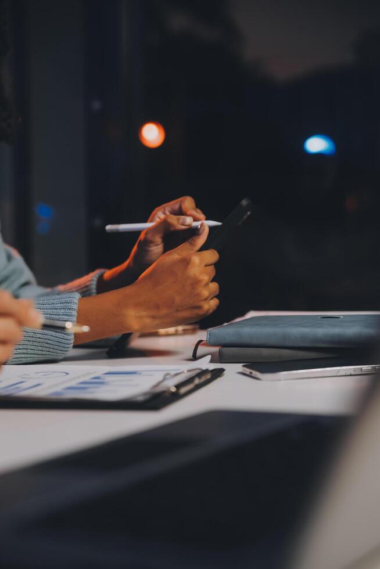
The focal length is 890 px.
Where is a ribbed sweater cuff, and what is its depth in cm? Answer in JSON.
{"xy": [48, 337], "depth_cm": 105.1}
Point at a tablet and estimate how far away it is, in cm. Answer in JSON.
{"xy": [228, 226], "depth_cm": 114.7}
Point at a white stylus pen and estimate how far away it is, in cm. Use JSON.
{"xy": [147, 225], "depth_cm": 125.6}
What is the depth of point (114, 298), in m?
1.088
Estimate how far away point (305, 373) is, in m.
0.899
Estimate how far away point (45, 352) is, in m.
1.053
